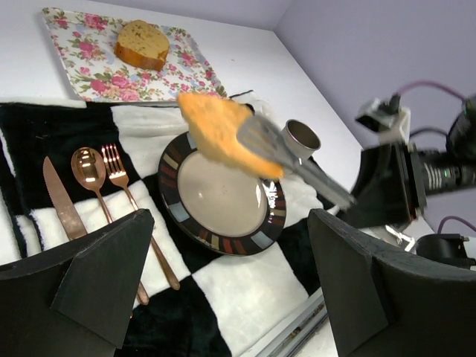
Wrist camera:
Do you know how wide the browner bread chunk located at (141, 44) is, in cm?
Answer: 9.2 cm
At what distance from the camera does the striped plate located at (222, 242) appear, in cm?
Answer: 40.6 cm
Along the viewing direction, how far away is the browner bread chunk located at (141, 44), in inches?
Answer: 21.0 in
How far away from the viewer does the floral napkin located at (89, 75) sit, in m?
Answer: 0.465 m
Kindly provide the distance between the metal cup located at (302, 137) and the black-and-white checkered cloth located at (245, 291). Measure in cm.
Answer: 30.6 cm
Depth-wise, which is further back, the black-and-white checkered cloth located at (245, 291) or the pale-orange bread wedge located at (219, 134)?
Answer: the black-and-white checkered cloth
